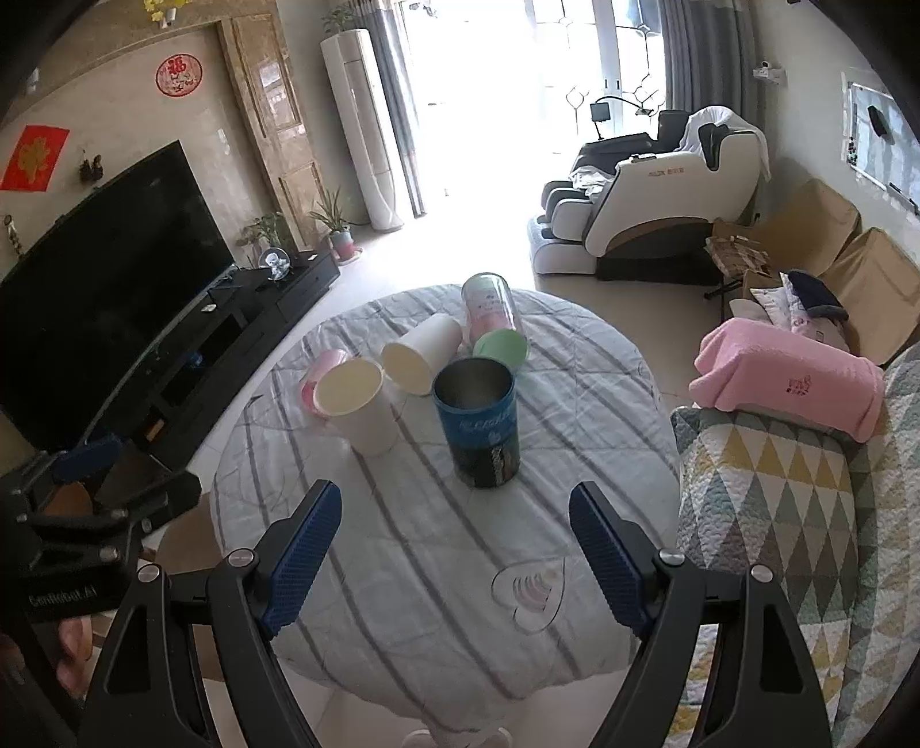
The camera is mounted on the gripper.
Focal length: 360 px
Longest side of the blue tin cup seen at (474,390) — how long? Tell me briefly.
Answer: close to 4.7 inches
Tell me how long the white paper cup seen at (349,396) is, end to end. Tell me briefly.
Answer: close to 3.9 inches
will need to grip the blue tin cup seen at (474,390), how wide is it
Tell me briefly.
Answer: Probably around 2.3 inches.
Estimate, in the real 3D scene, the distance from the blue tin cup seen at (474,390) to the white paper cup seen at (349,396). Tell me briefly.
Answer: Roughly 4.9 inches in a straight line.
depth check: the pink towel seen at (748,362) vs the white paper cup seen at (349,396), which is farther
Answer in a sentence.
Answer: The pink towel, it's more distant.
What's the depth to the blue tin cup seen at (474,390)? Answer in a sentence.
Answer: I'd estimate 12.0 inches.
